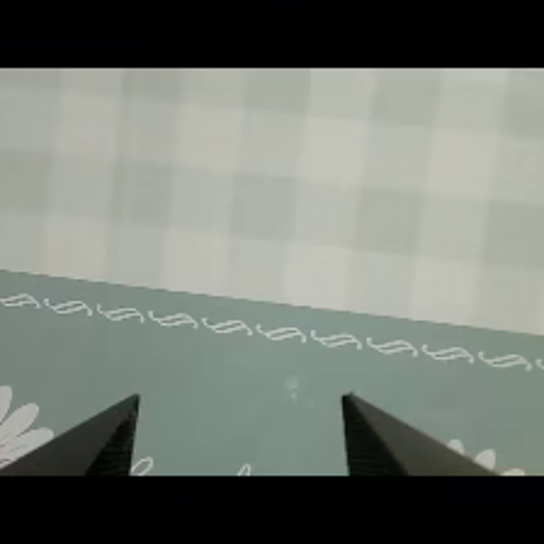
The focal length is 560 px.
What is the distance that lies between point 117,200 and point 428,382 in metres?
0.23

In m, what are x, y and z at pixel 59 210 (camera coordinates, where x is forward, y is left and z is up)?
(0.363, 0.115, 0.060)

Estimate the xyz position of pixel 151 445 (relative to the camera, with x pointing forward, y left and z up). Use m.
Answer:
(0.364, 0.055, -0.093)

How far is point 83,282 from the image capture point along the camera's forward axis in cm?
36.4

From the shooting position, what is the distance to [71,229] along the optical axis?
363 millimetres

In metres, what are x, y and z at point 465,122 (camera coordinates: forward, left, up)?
(0.345, -0.141, 0.111)

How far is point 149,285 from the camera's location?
1.184 ft

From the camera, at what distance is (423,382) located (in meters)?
0.35

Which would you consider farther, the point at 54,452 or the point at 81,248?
the point at 81,248

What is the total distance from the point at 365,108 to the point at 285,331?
5.85 inches

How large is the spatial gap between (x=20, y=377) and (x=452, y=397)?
0.28 metres

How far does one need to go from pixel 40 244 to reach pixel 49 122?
79 millimetres

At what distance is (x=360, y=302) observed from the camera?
0.35 metres

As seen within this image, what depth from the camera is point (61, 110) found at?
0.36 metres

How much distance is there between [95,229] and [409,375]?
22.1 centimetres

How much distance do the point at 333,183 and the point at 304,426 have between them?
156 mm

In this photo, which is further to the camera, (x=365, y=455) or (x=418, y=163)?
(x=418, y=163)

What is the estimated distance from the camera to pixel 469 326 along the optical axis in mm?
349

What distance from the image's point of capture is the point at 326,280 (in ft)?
1.16

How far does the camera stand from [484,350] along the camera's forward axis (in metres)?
0.35
